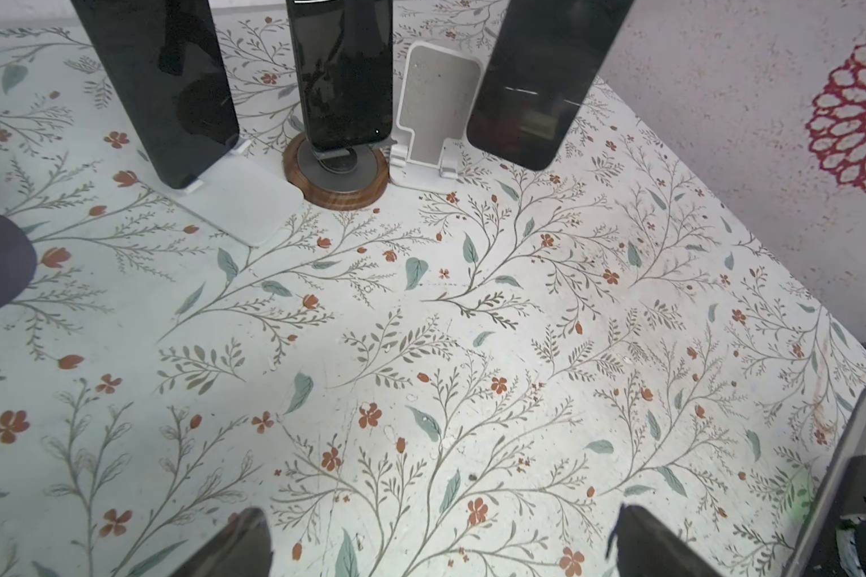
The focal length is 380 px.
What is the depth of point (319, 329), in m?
0.286
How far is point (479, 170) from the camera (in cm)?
41.4
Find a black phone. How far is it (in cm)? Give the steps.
Location: (338, 7)
Opposite edges: (296, 62), (392, 62)
Apparent span = 392 - 296 = 96 px
Actual span ~ 6.7 cm
Distance = focal length * actual span / apparent span = 380 * 6.7 / 96 = 26.5 cm
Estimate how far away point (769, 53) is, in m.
0.474
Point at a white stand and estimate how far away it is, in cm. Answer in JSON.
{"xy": [444, 74], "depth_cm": 31.8}
